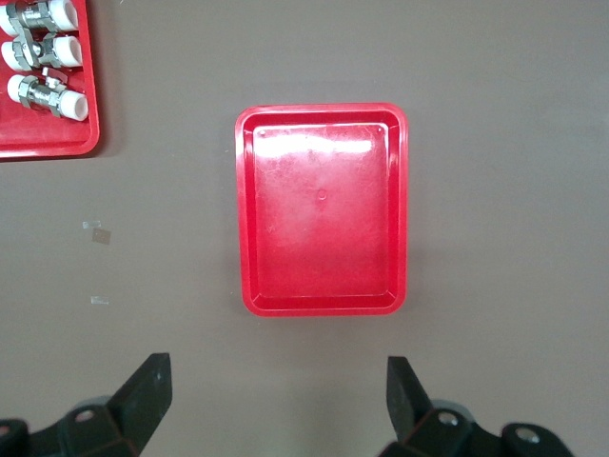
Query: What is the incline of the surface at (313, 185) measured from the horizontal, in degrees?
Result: 0°.
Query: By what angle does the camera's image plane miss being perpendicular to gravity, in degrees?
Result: 7°.
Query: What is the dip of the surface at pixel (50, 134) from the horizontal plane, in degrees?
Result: 1°.
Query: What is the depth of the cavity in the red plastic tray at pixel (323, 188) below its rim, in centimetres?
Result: 3 cm.
